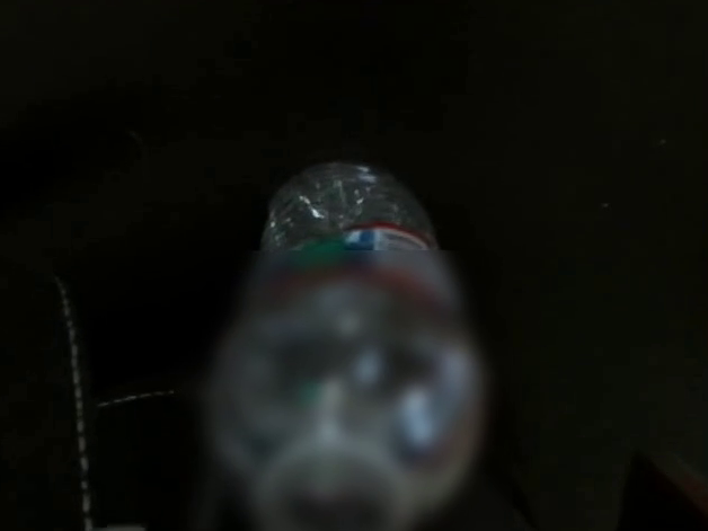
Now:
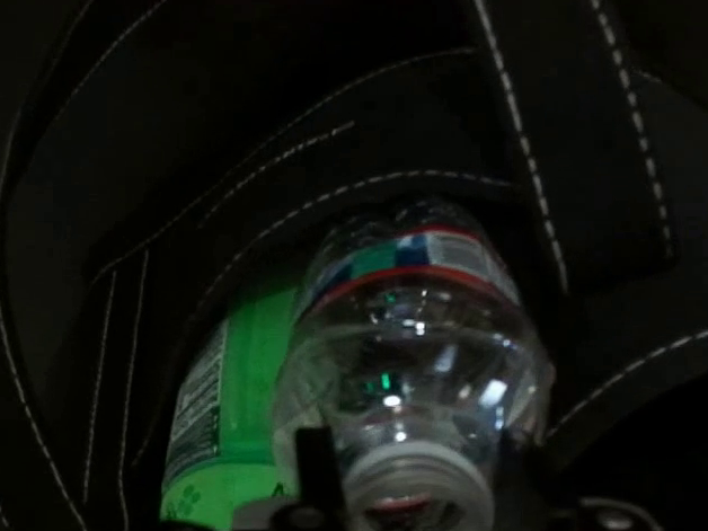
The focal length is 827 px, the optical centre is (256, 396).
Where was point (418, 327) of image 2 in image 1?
moved
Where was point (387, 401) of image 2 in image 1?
moved
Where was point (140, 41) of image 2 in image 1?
out of view
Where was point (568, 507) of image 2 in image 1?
on the gripper
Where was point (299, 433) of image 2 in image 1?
on the gripper
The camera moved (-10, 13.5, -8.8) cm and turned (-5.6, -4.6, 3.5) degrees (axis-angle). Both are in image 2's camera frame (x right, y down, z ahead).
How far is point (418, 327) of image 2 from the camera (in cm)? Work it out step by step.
Same point in image 1: it moved, so can't triangulate
Depth ≈ 19.5 cm
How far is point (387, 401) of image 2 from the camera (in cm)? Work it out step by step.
Same point in image 1: it moved, so can't triangulate
Depth ≈ 18.4 cm
